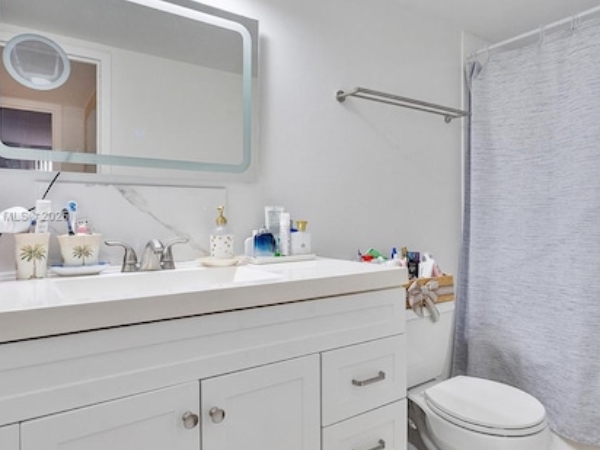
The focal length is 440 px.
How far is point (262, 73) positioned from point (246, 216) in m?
0.55

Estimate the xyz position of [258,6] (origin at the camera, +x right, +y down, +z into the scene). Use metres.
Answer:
(-0.15, -0.83, 1.68)

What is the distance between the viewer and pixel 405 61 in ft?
6.89

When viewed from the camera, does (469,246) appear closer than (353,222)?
No

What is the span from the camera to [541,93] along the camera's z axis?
1979 millimetres

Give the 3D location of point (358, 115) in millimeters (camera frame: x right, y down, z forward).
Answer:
(271, -492, 1945)

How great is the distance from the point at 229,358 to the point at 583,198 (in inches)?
65.2

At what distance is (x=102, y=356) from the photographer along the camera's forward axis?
0.90m

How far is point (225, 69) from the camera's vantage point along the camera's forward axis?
63.1 inches

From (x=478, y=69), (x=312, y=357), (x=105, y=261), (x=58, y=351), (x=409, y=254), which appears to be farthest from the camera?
(x=478, y=69)

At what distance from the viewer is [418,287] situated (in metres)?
1.73

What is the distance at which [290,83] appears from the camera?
1759mm

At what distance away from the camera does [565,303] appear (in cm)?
186

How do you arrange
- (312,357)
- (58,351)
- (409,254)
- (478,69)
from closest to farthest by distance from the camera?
(58,351) < (312,357) < (409,254) < (478,69)

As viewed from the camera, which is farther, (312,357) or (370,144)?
(370,144)

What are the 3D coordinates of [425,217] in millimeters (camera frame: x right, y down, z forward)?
(653, -39, 2198)

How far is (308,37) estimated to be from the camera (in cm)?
180

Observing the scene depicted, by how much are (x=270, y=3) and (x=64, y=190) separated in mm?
1006

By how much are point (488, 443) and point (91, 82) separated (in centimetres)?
169

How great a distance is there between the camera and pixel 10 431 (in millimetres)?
827

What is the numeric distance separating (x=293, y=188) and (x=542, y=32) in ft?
4.66

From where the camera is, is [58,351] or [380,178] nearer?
[58,351]

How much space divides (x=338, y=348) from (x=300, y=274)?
23cm
